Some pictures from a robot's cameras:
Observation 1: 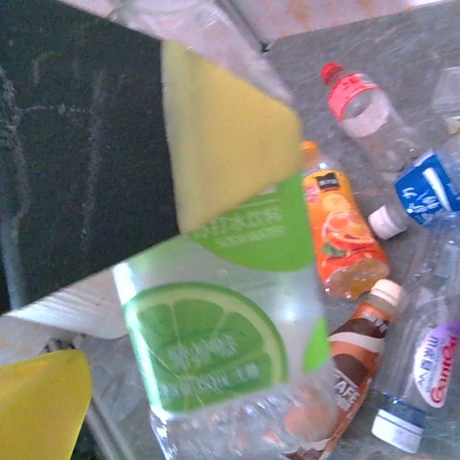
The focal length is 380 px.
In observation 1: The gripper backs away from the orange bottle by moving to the left.
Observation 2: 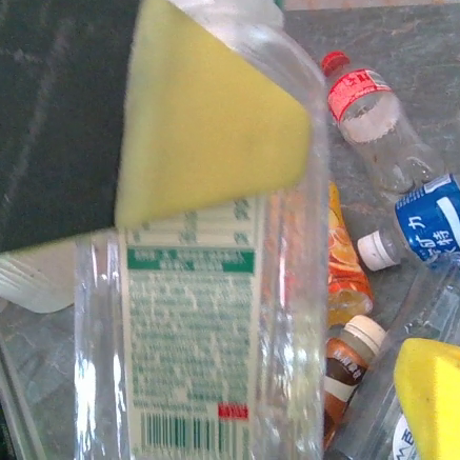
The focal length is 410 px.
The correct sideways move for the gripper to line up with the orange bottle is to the right.
